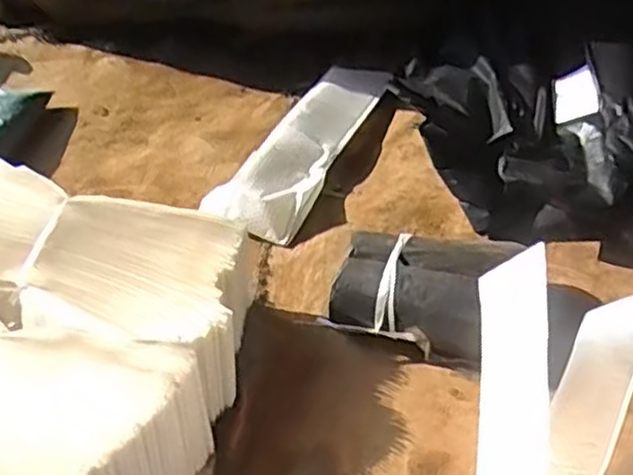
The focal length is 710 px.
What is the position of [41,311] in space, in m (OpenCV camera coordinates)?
(-0.362, 0.097, 0.943)

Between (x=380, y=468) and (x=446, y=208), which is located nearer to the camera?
(x=380, y=468)

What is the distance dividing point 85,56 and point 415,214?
0.851 metres

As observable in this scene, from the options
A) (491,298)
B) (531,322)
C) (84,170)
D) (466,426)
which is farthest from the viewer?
(84,170)

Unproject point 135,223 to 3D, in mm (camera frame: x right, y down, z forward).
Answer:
(-257, -20, 1016)

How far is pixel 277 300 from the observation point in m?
1.137

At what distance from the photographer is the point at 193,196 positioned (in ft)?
4.307

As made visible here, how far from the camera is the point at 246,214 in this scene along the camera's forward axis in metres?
1.195

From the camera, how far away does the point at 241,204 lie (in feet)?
3.988

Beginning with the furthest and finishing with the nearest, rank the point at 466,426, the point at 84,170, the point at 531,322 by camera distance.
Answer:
1. the point at 84,170
2. the point at 466,426
3. the point at 531,322

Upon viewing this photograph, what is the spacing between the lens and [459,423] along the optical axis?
0.945 m

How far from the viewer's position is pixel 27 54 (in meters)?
1.557

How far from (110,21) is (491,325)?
48.80 inches

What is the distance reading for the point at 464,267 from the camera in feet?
3.287

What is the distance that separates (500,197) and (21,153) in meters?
0.905

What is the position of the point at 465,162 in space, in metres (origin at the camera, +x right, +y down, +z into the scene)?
(0.235, -0.118, 1.129)

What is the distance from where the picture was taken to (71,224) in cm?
100.6

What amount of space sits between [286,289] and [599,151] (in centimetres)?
53.7

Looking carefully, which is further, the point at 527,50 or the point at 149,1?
the point at 149,1

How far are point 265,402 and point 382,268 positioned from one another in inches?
9.86

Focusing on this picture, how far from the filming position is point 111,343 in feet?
2.917

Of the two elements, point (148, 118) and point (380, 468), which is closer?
point (380, 468)

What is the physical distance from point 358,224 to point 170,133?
1.547 feet
